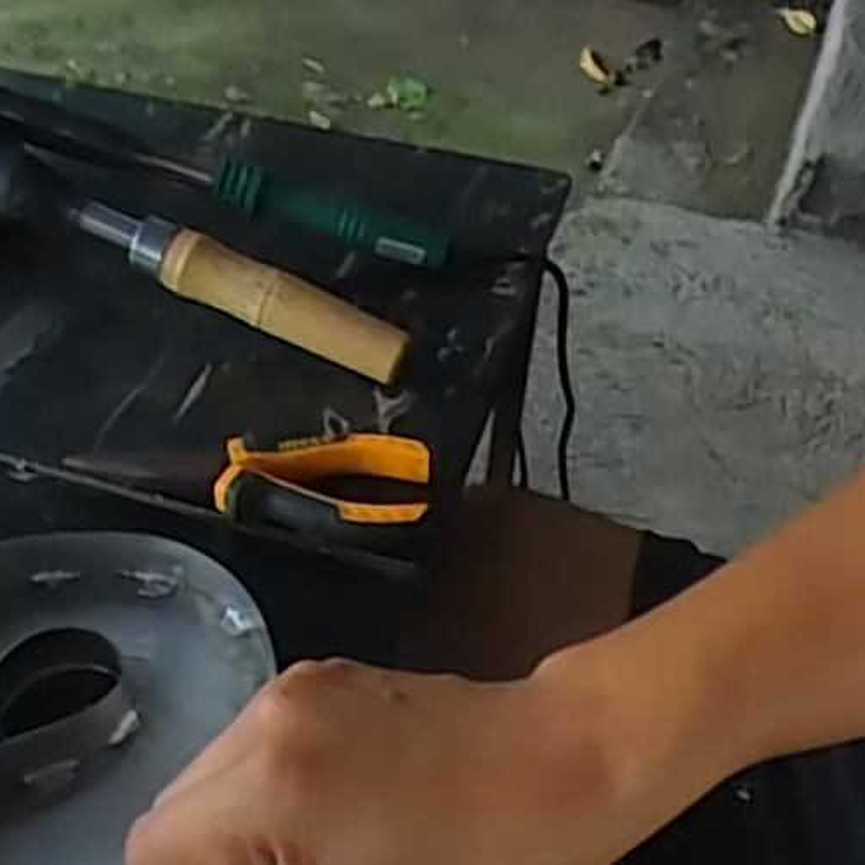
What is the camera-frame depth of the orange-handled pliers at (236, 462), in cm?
48.6
